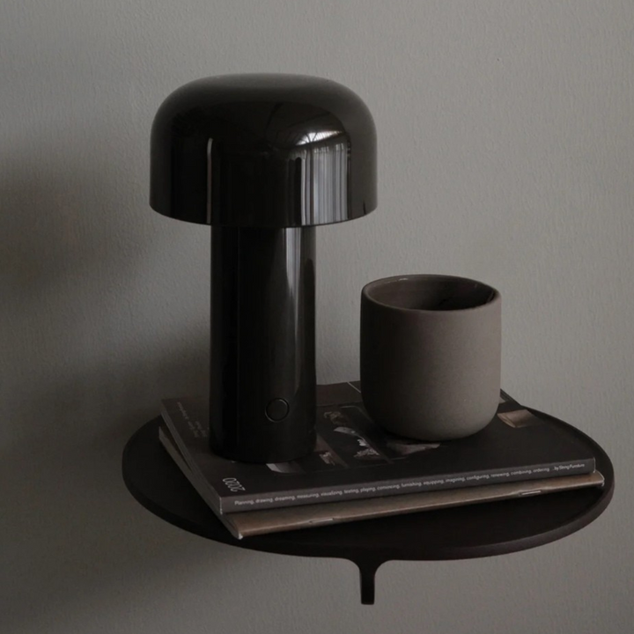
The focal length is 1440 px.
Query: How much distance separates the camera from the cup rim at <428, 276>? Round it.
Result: 85 centimeters.
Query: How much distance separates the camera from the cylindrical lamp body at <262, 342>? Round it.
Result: 77 centimeters.
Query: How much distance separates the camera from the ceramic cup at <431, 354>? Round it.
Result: 79 centimeters.
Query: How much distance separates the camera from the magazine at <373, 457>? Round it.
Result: 79 centimeters.
